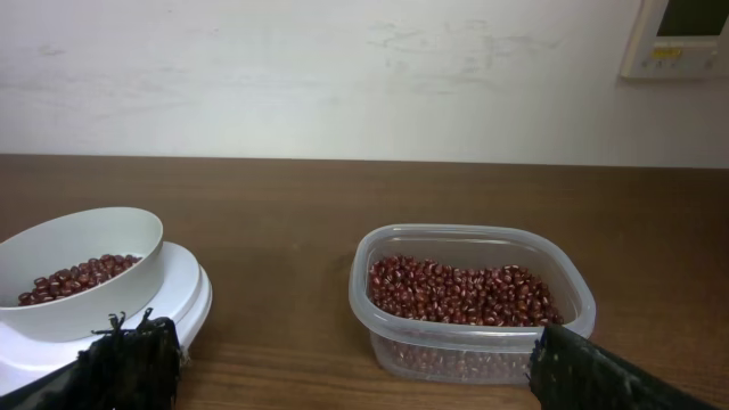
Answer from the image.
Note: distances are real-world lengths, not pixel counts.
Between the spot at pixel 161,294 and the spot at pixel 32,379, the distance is 8.9 centimetres.
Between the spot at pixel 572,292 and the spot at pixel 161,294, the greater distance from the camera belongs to the spot at pixel 161,294.
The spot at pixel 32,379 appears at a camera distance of 24.5 centimetres.
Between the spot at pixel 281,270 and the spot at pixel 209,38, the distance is 39.3 centimetres.
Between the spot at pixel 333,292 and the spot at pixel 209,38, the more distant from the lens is the spot at pixel 209,38.
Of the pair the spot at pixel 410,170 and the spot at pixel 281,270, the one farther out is the spot at pixel 410,170.
